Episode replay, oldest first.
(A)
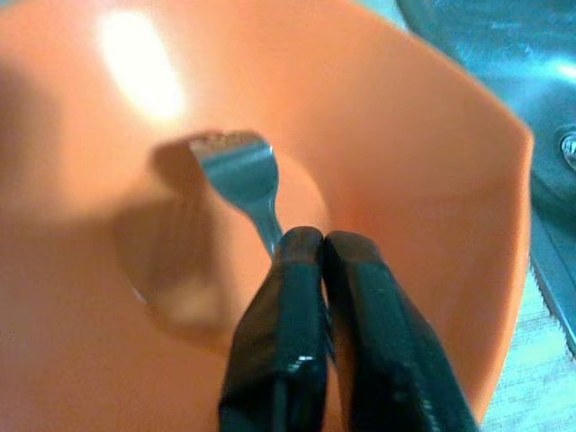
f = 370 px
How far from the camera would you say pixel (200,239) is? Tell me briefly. Pixel (200,239) sits about 16.0 cm away.
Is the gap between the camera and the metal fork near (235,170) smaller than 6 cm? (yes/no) no
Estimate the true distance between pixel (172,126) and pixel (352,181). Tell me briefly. Straight line: 8.9 cm.
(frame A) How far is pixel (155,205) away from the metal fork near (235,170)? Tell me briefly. Around 4.1 cm, point to point.
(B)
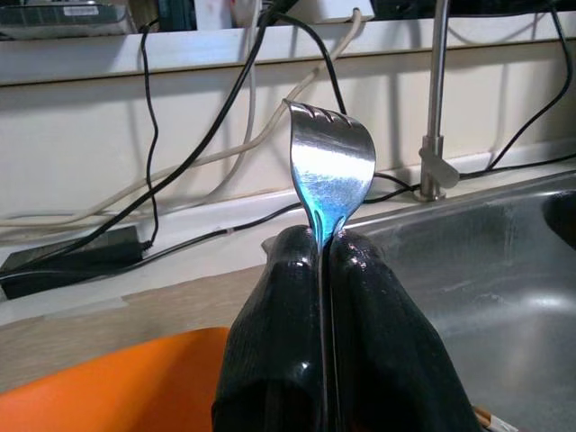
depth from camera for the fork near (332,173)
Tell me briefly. Estimated at 11.1 cm.
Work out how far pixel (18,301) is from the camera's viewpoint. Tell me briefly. 36.4 cm from the camera.
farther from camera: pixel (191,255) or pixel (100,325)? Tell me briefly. The farther one is pixel (191,255).
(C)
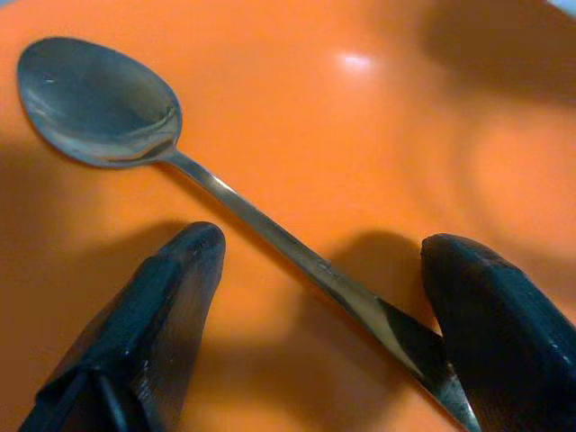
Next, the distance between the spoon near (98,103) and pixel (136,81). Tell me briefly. Estimated: 1.4 cm.
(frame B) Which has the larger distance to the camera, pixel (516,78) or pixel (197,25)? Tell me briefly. Probably pixel (516,78).
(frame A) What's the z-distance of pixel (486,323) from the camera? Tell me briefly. Estimated at 11.7 cm.
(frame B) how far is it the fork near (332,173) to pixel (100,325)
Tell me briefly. Just about 28.2 cm.
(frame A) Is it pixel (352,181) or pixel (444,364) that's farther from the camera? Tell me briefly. Pixel (352,181) is deeper.
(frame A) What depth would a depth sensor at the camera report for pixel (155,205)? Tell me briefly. 16.1 cm from the camera.
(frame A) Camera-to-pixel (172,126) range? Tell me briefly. Looks like 16.9 cm.
